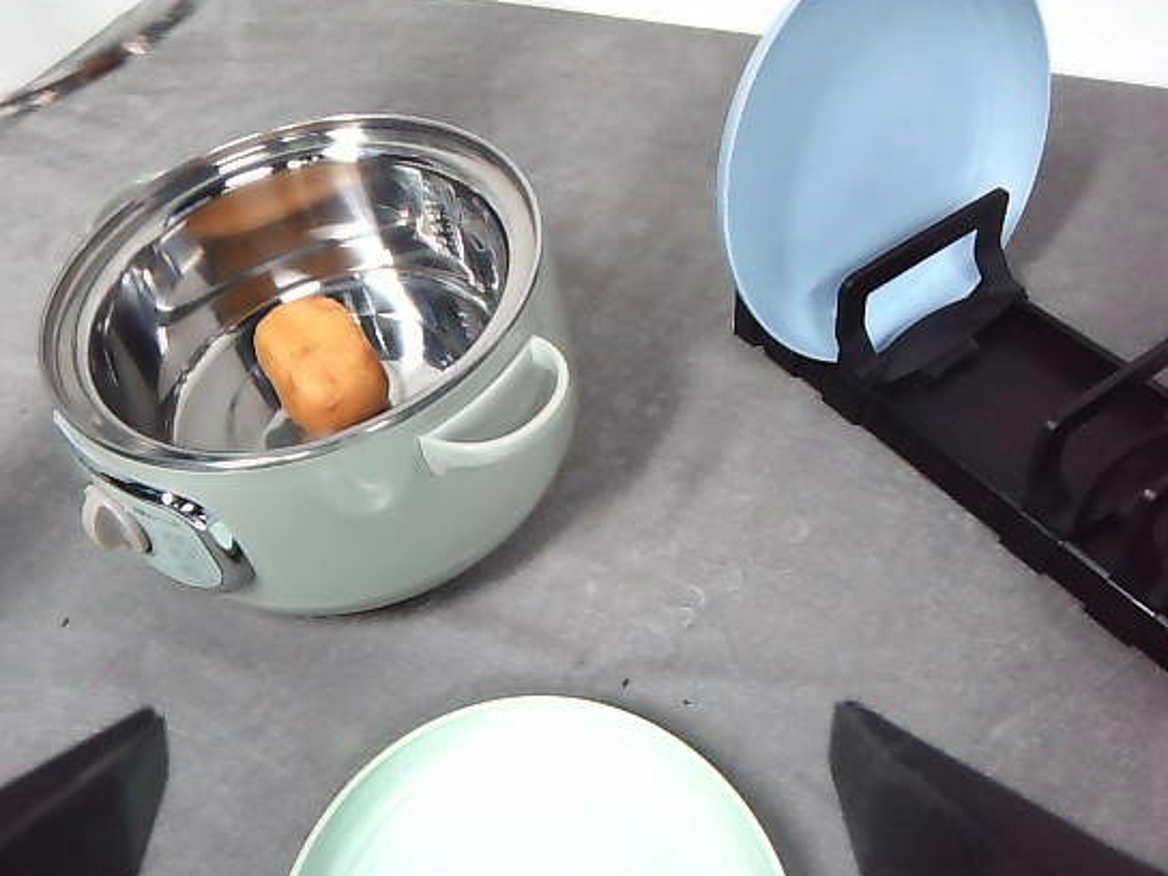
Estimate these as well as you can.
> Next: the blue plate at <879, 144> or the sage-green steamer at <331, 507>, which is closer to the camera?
sage-green steamer
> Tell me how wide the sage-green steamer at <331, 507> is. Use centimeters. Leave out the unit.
22.3
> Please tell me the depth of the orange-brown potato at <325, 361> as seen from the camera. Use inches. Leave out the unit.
18.6
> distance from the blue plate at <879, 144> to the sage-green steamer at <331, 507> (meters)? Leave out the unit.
0.329
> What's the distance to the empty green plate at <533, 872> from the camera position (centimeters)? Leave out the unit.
39.6
